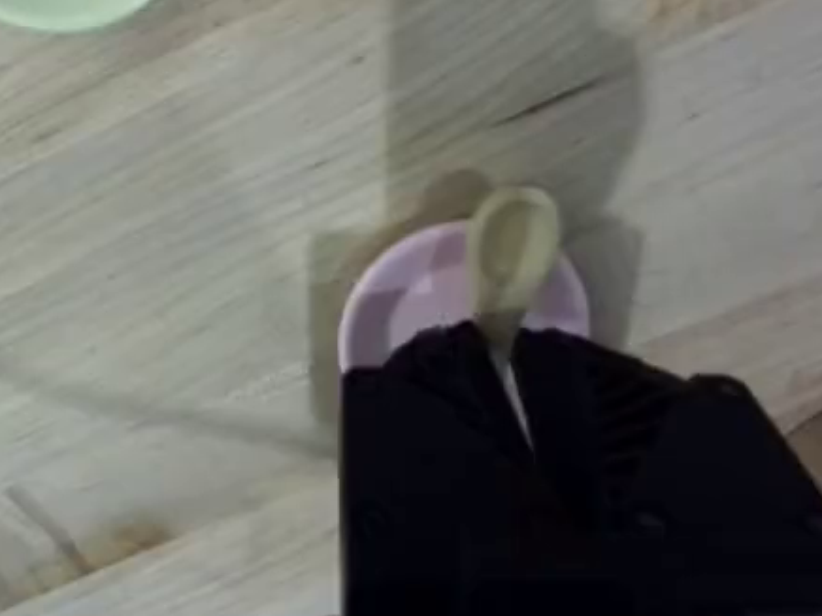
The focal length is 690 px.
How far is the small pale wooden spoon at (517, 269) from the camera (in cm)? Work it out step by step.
Real span ≈ 2.4 cm
Endpoints: (470, 269), (551, 269)
Apparent span = 551 − 470 = 81 px
Distance = focal length × real span ÷ apparent span = 690 × 2.4 ÷ 81 = 20.4 cm
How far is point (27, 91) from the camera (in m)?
0.191
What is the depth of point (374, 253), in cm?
21.6
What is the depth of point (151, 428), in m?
0.234
